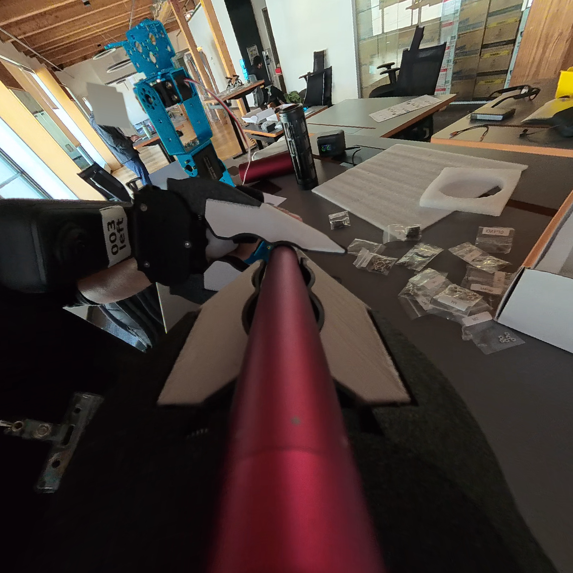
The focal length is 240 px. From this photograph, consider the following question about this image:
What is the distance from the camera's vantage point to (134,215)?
183mm

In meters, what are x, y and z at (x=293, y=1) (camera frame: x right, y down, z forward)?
(0.146, -5.699, 4.815)

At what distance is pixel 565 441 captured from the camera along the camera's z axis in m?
0.194

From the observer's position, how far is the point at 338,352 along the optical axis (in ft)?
0.251

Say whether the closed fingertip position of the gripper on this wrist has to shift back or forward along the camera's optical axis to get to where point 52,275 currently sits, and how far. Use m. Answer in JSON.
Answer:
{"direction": "back", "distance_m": 0.034}

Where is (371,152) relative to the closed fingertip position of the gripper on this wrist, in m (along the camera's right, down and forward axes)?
(0.243, -0.368, 0.533)

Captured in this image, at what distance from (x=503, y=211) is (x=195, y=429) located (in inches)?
20.25

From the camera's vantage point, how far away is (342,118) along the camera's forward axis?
6.885 ft

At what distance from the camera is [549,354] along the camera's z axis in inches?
9.34

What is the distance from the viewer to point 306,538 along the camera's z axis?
39mm

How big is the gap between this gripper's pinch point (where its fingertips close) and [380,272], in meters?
0.264

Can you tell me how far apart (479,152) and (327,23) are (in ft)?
20.110

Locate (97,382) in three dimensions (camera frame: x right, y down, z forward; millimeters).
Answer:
(-232, 118, 296)

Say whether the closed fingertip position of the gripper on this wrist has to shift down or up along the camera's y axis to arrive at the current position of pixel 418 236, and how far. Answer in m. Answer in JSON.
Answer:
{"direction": "up", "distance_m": 0.067}

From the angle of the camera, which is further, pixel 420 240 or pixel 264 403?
pixel 420 240

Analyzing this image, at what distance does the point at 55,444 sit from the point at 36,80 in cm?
800.2

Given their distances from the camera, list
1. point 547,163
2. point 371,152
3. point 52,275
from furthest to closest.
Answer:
1. point 371,152
2. point 547,163
3. point 52,275

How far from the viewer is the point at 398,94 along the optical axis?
7.415ft

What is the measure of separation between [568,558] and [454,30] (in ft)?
16.528

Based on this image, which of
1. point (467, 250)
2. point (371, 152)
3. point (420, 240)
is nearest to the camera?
point (467, 250)

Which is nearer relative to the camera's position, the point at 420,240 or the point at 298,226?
the point at 298,226

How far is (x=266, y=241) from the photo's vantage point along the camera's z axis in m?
0.163

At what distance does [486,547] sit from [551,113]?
1.638 metres

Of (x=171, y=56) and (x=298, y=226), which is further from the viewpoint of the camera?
(x=171, y=56)

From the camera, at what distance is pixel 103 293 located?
298mm

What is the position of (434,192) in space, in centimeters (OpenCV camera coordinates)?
(26.7, -16.9, 43.3)

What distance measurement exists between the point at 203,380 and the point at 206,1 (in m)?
7.705
